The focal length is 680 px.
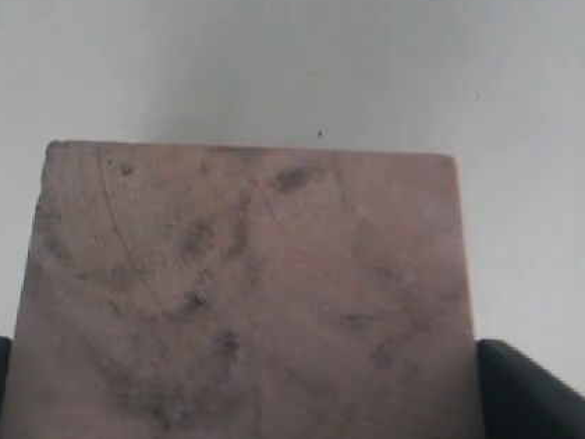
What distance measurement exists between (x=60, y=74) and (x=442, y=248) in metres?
0.153

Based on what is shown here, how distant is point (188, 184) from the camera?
0.125 m

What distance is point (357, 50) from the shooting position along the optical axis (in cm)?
24.1

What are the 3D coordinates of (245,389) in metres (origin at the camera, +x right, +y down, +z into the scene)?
(-0.008, 0.027, 0.112)

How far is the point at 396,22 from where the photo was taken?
0.247 m

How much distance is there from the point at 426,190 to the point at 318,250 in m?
0.024

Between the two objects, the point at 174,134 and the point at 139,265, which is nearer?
the point at 139,265

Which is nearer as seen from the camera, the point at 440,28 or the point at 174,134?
the point at 174,134

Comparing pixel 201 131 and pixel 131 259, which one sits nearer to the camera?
pixel 131 259

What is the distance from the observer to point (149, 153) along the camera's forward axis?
127 millimetres

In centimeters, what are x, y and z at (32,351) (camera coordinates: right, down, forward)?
(-4.3, 2.2, 11.1)

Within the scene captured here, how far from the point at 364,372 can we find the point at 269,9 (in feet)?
0.538

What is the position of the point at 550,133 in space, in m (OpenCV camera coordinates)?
(0.086, -0.029, 0.237)

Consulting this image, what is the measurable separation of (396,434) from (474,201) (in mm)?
127

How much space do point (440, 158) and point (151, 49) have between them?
0.134 metres

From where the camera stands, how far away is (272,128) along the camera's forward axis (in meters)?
0.225

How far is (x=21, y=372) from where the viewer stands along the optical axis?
110mm

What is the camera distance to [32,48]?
0.226m

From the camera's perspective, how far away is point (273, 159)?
128mm

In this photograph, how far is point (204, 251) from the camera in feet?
0.394

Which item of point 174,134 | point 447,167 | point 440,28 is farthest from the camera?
point 440,28

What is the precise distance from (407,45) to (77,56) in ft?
0.376

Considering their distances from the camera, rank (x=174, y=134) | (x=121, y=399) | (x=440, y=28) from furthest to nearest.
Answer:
(x=440, y=28), (x=174, y=134), (x=121, y=399)
